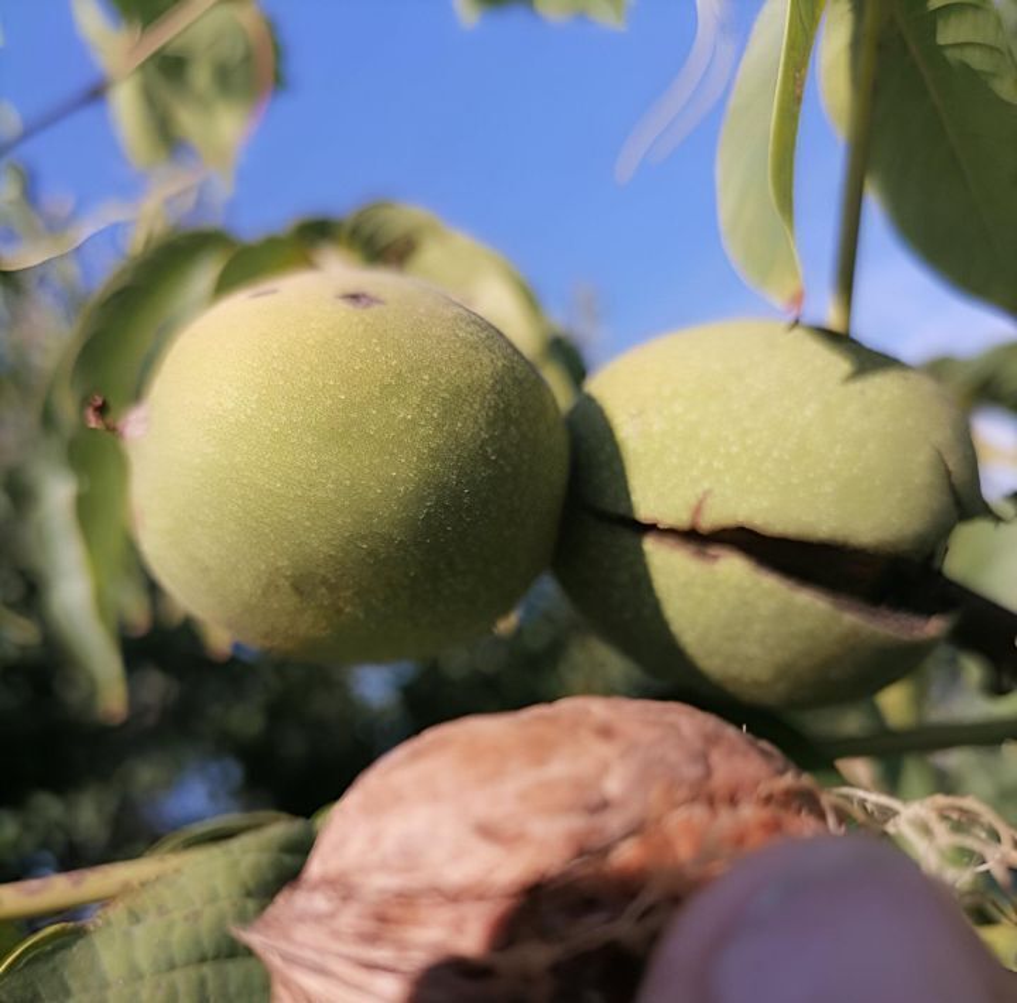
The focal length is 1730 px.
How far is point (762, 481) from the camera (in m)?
0.168
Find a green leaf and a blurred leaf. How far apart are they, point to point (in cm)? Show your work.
Green leaf: at (117, 380), depth ≈ 21.5 cm
Blurred leaf: at (69, 578), depth ≈ 23.7 cm
Gap across the image ≈ 2.8 cm
Depth gap = 23.7 − 21.5 = 2.2 cm
Distance = √(gap across the image² + depth gap²) = √(2.8² + 2.2²) = 3.6 cm
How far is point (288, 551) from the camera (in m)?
0.166
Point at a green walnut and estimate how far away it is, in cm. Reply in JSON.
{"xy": [346, 468], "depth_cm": 16.3}
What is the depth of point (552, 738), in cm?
13.9
